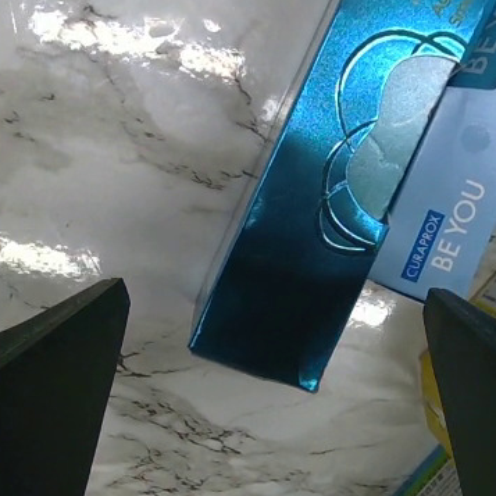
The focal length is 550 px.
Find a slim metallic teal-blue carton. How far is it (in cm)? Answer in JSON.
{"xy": [292, 267], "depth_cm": 15.2}
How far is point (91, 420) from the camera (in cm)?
12.7
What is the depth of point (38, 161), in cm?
18.0
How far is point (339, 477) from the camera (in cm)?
22.0
